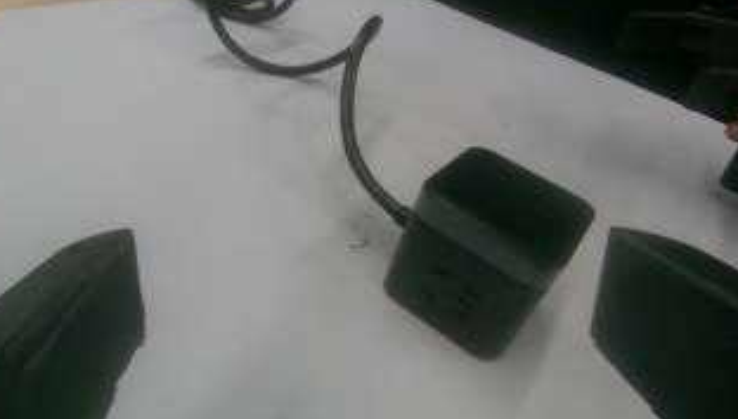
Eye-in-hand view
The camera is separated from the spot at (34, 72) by 286mm.
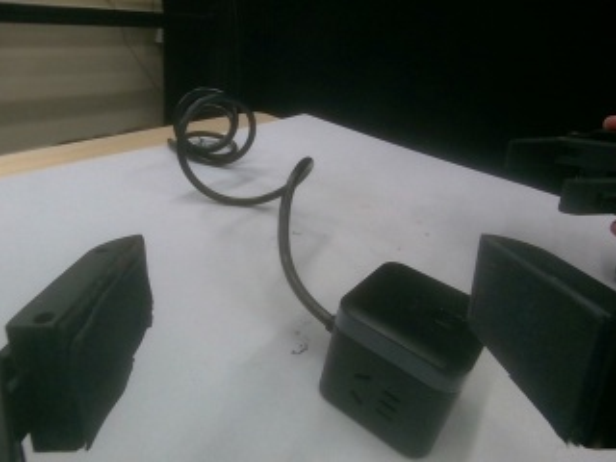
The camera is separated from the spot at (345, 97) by 1091mm.
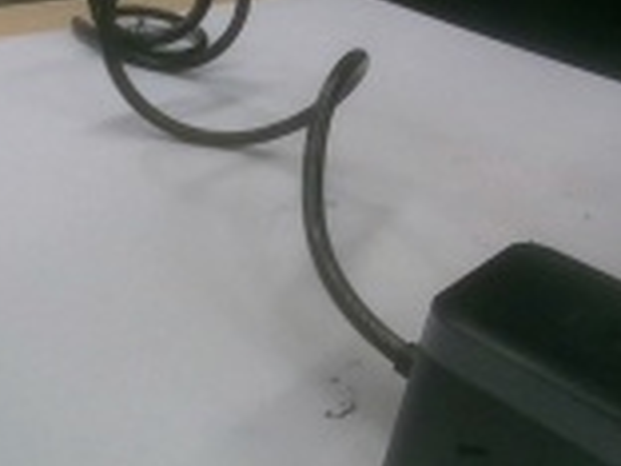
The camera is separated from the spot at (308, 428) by 248mm.
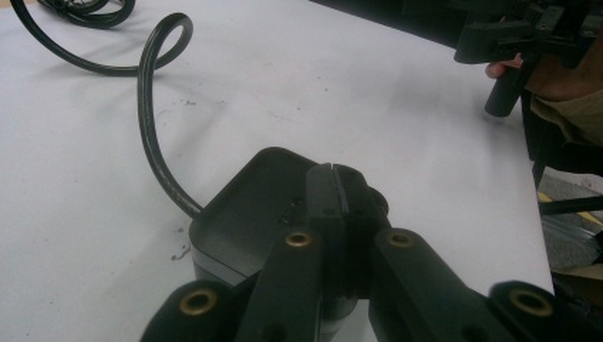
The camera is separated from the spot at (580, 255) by 1170mm.
